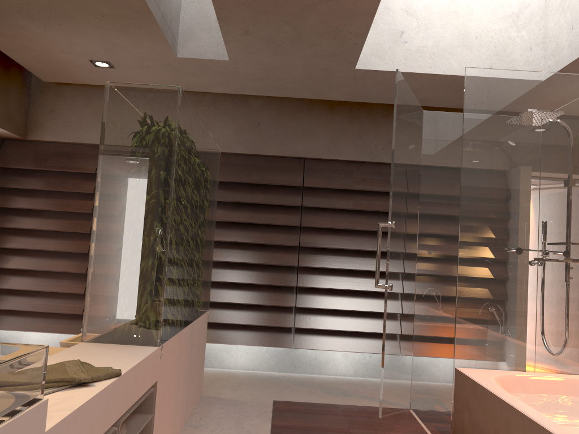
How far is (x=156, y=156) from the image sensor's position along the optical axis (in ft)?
7.58

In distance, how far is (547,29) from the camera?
381cm

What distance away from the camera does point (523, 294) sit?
2796 mm

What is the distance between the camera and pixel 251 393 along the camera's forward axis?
12.3ft

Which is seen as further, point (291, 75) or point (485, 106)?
point (291, 75)

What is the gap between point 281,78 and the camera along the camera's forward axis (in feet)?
13.6

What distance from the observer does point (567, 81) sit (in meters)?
2.89

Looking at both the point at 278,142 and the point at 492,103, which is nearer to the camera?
the point at 492,103

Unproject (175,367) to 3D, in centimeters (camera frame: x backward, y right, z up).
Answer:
(-262, -60, -78)

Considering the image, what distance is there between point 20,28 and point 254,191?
2.29 metres

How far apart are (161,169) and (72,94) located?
313cm

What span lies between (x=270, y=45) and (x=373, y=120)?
5.55 ft

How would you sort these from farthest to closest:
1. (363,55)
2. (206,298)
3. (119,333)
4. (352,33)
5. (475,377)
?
(363,55) > (206,298) > (352,33) > (475,377) > (119,333)

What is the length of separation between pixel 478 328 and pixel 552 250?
1.99 ft

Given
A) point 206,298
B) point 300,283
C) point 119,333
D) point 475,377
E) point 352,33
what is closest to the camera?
point 119,333

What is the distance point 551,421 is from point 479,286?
3.29ft

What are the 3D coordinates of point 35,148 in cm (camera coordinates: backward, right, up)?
(-486, -246, 66)

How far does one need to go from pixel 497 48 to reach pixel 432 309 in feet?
6.72

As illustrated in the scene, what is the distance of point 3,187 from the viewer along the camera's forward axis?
482 centimetres

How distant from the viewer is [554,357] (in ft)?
9.09

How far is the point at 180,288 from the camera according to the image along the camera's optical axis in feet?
8.56

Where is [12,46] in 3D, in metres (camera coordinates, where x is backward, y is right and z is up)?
(-3.82, -2.11, 1.30)

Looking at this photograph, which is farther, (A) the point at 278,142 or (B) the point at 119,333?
(A) the point at 278,142
